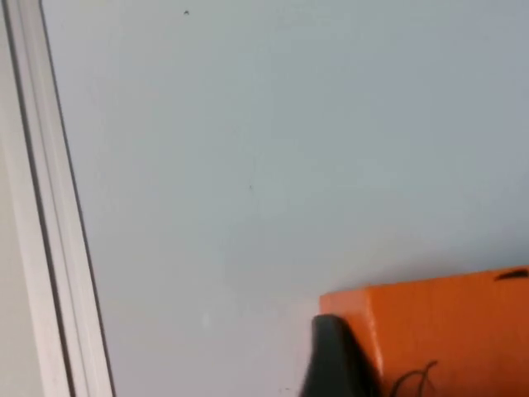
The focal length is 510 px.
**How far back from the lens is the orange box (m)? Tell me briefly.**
Depth: 0.099 meters.

